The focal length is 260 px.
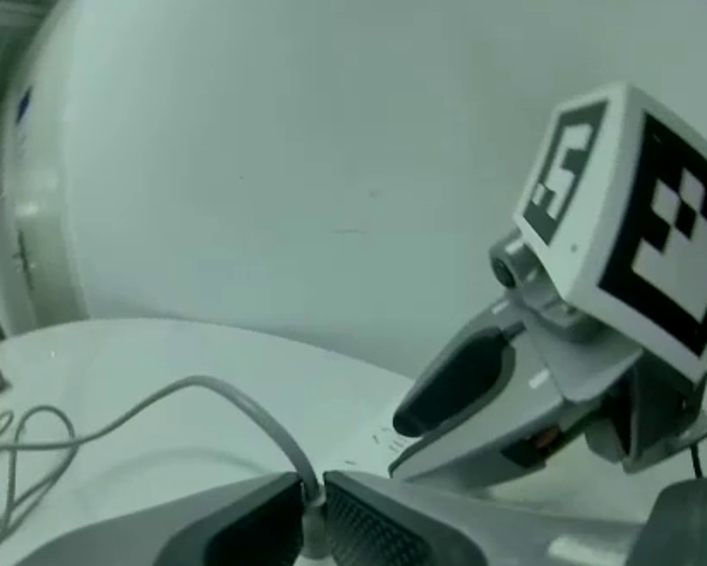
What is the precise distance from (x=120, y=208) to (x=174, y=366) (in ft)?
1.411

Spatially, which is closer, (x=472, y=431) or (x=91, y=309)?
(x=472, y=431)

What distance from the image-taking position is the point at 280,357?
0.330 m

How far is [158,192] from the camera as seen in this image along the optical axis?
1.364 feet

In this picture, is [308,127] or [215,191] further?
[215,191]

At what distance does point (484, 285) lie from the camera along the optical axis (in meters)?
0.319

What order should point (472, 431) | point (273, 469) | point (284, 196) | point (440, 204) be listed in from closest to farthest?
point (472, 431)
point (273, 469)
point (440, 204)
point (284, 196)

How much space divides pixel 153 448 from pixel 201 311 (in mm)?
328

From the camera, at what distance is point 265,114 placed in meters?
0.348

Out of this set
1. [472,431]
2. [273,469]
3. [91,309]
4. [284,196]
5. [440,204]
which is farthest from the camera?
[91,309]

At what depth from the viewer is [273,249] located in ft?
1.250

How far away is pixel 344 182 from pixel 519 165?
0.696ft

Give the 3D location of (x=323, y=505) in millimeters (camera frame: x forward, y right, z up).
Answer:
(83, -10, -92)

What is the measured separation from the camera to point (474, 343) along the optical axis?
152mm

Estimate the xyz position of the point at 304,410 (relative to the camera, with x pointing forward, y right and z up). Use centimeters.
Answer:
(22.7, -4.5, -12.3)

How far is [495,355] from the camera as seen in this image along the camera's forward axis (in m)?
0.144

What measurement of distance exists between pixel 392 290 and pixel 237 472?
0.907 ft

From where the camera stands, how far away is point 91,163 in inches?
17.78

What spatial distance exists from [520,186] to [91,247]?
0.908 m

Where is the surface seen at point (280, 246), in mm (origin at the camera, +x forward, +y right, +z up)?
(378, -105, 57)

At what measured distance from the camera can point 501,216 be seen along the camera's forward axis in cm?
30.3

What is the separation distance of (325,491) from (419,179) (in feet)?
1.082

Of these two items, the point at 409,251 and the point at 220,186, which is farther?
the point at 220,186
